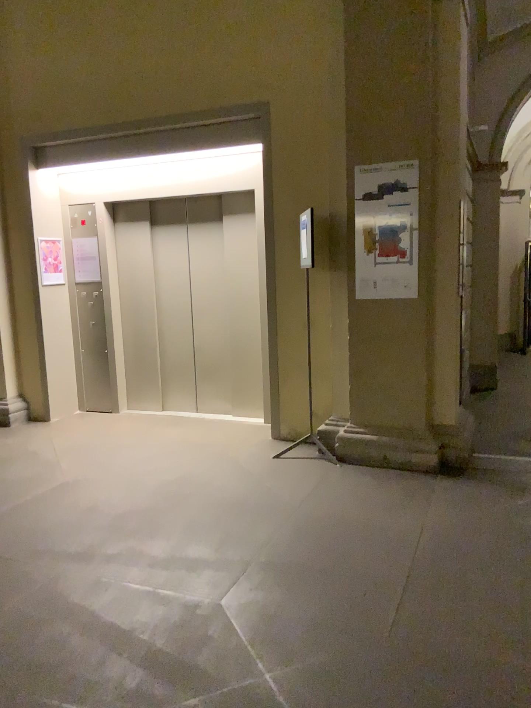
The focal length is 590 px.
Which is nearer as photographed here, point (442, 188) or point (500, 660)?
point (500, 660)

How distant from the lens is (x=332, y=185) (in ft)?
14.5

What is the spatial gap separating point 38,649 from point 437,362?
3.00 meters

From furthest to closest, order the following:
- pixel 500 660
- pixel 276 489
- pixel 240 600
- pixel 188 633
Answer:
pixel 276 489 > pixel 240 600 > pixel 188 633 > pixel 500 660

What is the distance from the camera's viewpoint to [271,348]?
4.81 metres

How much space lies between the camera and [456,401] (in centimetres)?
423

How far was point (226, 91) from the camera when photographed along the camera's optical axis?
458cm

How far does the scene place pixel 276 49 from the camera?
4469 millimetres

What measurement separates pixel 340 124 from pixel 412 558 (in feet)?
10.0

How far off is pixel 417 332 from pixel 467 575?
181cm

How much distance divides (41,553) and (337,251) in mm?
2708

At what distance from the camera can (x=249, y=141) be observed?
481 cm

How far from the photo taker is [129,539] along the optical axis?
10.2 ft

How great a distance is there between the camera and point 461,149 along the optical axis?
13.1 ft

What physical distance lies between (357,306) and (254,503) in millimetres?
1544

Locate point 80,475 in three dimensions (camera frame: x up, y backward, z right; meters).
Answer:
(-0.90, -4.10, -1.29)

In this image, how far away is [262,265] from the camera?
474cm

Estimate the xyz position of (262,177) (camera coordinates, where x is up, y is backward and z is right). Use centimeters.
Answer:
(135, -467, -1)

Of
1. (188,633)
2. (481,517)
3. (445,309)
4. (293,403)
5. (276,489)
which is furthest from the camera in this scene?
(293,403)

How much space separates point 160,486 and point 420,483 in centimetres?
169

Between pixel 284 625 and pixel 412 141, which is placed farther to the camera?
pixel 412 141

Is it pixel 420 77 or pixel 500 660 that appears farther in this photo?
pixel 420 77

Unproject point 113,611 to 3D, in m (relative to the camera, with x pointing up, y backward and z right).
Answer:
(-1.11, -2.47, -0.63)
